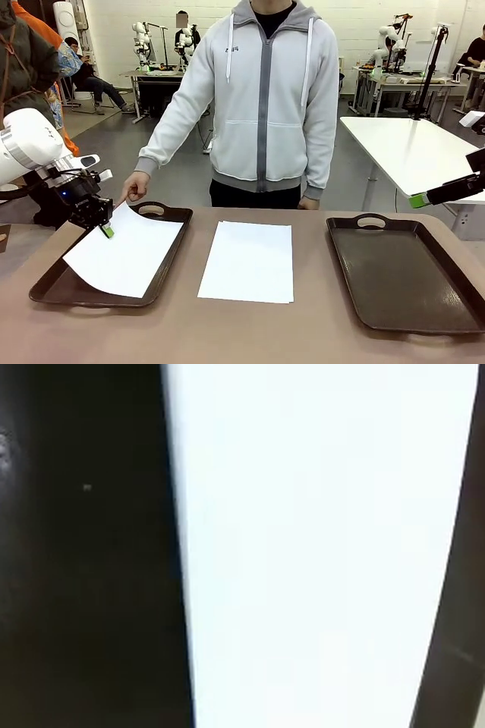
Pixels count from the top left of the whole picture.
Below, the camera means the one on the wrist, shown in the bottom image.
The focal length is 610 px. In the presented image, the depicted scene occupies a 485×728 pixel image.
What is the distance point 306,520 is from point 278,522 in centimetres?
1.2

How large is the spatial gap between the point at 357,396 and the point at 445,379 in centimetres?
5.0

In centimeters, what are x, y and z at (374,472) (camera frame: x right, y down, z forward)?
(4.9, -2.8, 22.0)

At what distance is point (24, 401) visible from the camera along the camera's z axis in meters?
0.145

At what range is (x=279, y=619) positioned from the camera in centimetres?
21.4

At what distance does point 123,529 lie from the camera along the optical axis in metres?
0.172

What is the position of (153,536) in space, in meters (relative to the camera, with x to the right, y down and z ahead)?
(-0.026, -0.003, 0.178)

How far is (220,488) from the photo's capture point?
18.1cm

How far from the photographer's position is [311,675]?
9.19 inches

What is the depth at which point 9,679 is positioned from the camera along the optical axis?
0.534ft

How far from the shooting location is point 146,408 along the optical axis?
0.543 ft

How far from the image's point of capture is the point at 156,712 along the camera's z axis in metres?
0.197

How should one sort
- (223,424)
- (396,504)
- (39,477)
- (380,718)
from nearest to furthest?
(39,477) → (223,424) → (396,504) → (380,718)

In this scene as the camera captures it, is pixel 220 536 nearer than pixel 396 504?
Yes

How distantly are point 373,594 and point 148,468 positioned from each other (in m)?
0.114

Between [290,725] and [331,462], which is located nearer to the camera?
[331,462]

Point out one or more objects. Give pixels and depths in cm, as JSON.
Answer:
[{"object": "sheet", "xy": [321, 505], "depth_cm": 21.0}]

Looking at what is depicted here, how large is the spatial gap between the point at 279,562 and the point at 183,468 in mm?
53
